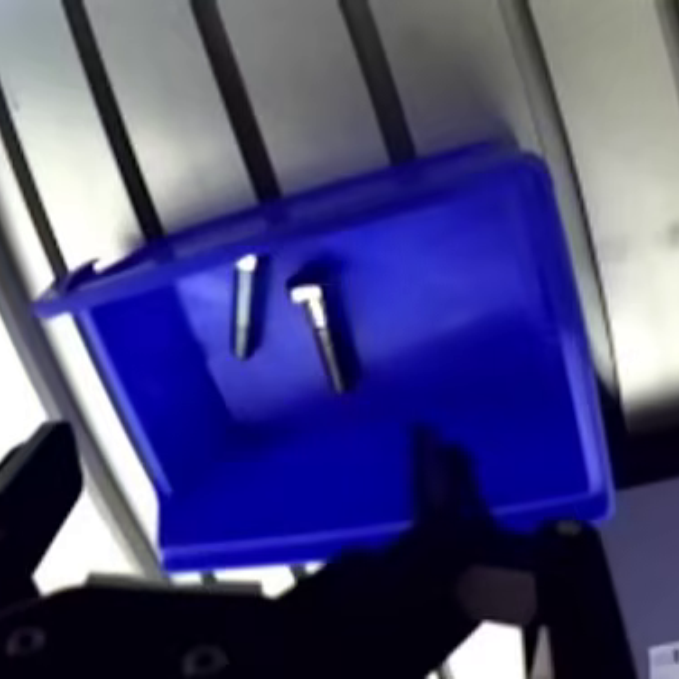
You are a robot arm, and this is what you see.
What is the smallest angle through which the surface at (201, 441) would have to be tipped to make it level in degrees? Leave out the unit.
64

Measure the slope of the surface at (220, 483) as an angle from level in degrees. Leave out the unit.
86

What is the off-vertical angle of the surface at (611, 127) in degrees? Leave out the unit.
90

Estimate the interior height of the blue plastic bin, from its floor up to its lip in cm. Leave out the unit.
7.3

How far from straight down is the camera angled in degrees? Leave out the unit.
27

